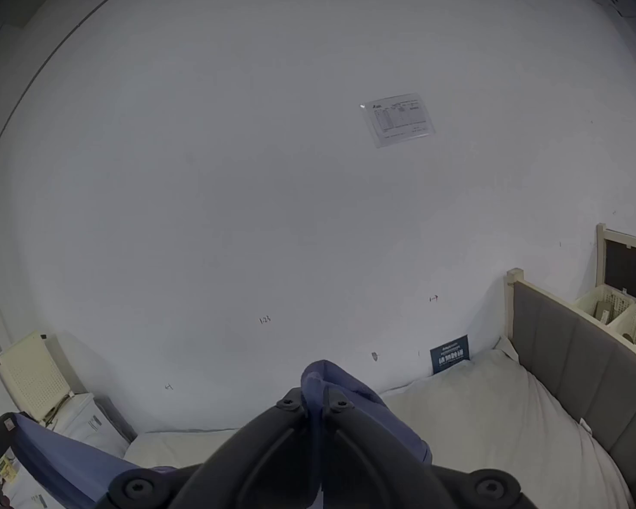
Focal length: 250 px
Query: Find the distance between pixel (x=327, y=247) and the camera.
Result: 0.85 m
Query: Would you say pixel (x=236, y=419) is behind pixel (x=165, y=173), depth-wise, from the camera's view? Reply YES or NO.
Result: YES
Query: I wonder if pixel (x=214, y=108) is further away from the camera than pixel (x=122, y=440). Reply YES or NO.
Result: NO
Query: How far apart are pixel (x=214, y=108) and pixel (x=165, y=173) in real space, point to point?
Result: 0.31 m
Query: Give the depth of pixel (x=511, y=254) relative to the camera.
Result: 0.84 m
